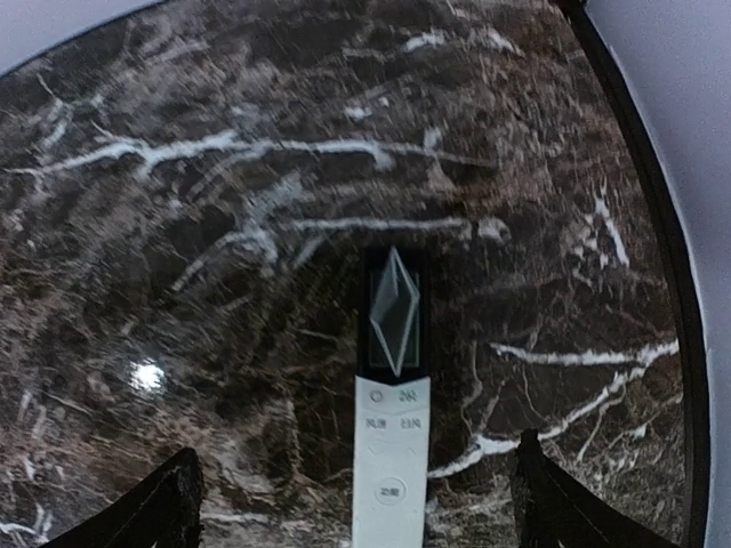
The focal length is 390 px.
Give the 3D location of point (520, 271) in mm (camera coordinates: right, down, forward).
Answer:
(80, -2, 177)

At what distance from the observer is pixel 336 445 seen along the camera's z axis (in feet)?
0.540

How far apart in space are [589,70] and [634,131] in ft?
0.166

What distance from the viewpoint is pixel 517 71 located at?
20.1cm

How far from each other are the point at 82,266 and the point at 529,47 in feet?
0.993

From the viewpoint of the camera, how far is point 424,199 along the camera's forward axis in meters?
0.186

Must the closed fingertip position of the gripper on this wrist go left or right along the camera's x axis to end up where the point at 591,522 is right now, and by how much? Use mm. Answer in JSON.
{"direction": "right", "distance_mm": 45}

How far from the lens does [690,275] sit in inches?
7.37

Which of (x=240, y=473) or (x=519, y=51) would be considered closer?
(x=240, y=473)

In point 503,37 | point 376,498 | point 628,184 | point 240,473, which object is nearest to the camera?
point 376,498

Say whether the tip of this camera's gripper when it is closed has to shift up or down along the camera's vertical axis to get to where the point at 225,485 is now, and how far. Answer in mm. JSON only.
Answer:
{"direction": "down", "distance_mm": 49}

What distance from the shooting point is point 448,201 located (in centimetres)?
18.5

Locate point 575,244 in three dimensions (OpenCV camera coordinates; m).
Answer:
(0.113, -0.015, 0.179)

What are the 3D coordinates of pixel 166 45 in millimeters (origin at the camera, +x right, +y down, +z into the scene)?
(-130, -158, 216)

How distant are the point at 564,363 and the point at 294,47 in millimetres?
231

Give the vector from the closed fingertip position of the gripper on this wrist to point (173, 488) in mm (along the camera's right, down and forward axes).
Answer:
(-43, -2, -17)

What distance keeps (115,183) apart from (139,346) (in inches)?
3.81

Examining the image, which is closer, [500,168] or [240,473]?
[240,473]

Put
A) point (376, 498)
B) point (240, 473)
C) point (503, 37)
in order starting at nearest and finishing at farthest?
point (376, 498) → point (240, 473) → point (503, 37)

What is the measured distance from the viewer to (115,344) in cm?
17.7

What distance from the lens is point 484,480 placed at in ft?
0.519

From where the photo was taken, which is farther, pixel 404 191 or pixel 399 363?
pixel 404 191

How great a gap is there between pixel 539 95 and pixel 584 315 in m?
0.129

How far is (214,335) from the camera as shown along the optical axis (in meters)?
0.176

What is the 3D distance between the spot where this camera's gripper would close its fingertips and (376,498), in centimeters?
5.8

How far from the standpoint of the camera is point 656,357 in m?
0.165

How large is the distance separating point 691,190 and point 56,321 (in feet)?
1.385
